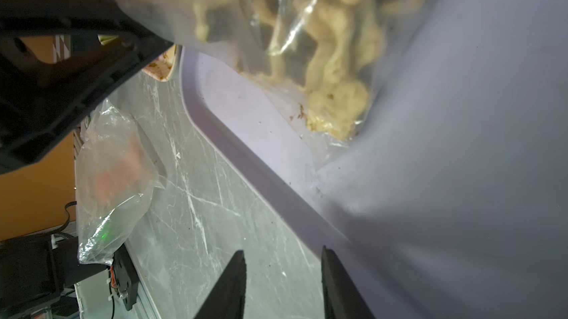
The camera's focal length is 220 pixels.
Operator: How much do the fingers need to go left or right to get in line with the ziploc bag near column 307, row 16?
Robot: 0.7 centimetres right.
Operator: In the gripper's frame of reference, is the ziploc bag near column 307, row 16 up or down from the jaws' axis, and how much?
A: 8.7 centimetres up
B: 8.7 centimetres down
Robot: A
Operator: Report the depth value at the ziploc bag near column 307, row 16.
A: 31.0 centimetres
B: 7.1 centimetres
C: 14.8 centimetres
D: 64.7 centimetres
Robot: B
